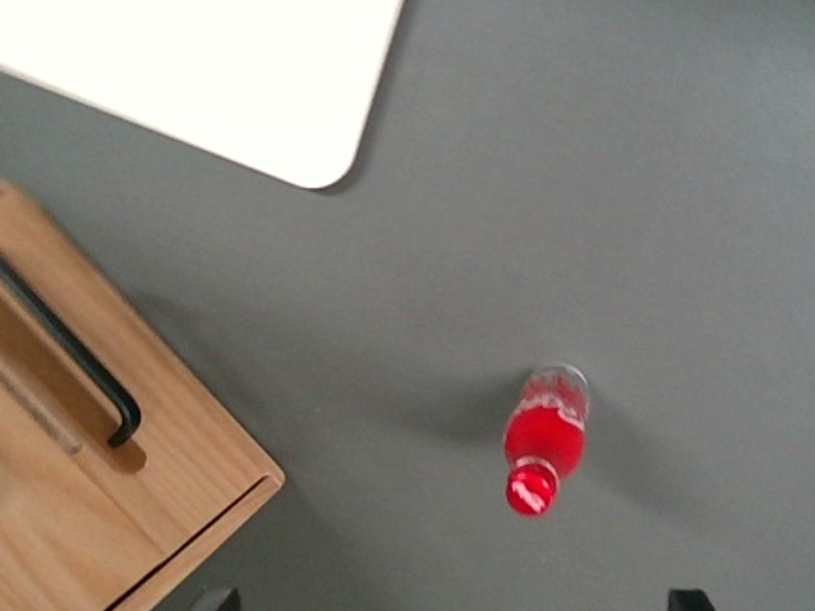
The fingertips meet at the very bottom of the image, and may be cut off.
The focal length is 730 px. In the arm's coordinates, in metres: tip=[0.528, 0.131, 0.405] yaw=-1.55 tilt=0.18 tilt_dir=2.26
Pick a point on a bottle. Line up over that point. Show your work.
Bottle: at (543, 440)
Spot straight below the gripper: (556, 294)
Error right in the image: about 0.000 m
Error up in the image: about -0.070 m
Image right, in the arm's axes = (cos(yaw), sin(yaw)) = (cos(-1.55), sin(-1.55)) = (0.021, -1.000)
Image up, in the arm's axes = (-sin(yaw), cos(yaw)) = (1.000, 0.021)
Move = error right * image right + error up * image up = 0.000 * (0.021, -1.000) + (-0.070) * (1.000, 0.021) = (-0.070, -0.001) m
Goal = tip + move = (0.528, 0.131) + (-0.070, -0.001) = (0.458, 0.130) m
Length of the move = sqrt((-0.070)^2 + (-0.001)^2) = 0.070 m
Lined up to begin with (within 0.02 m)? 0.070 >= 0.02, so no
